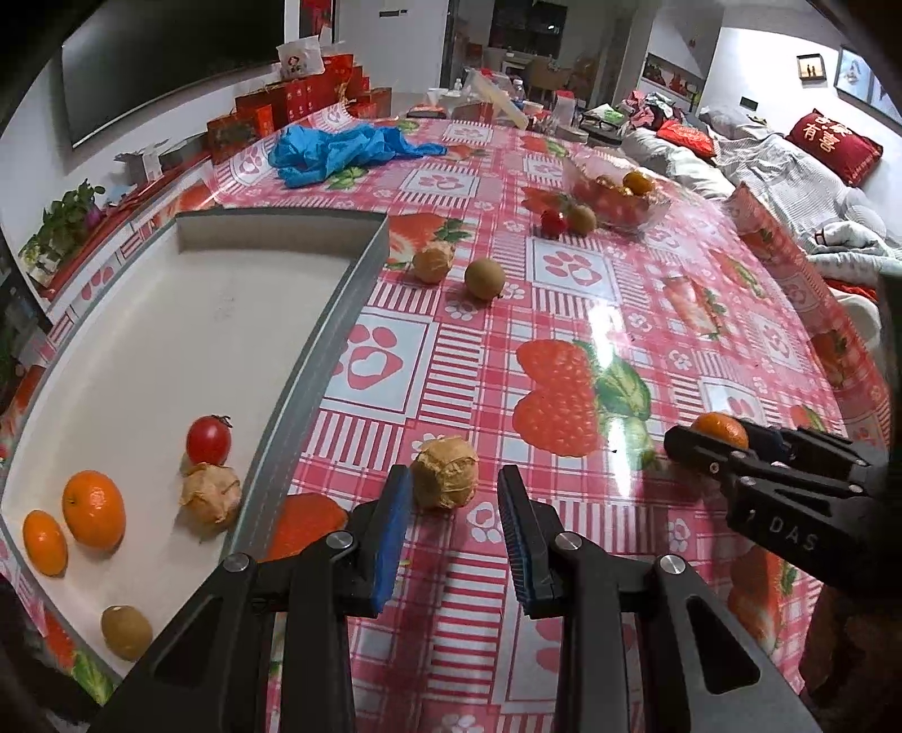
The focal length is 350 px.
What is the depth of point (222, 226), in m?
0.215
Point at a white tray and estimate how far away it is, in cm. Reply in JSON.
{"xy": [226, 316], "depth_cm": 18.5}
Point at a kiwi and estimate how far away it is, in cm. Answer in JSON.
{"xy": [483, 278], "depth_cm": 20.3}
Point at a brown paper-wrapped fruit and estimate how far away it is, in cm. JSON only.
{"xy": [446, 474], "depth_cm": 12.4}
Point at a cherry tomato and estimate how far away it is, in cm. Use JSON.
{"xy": [552, 220], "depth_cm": 26.7}
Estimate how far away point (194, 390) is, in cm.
15.4
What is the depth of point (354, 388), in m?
0.170
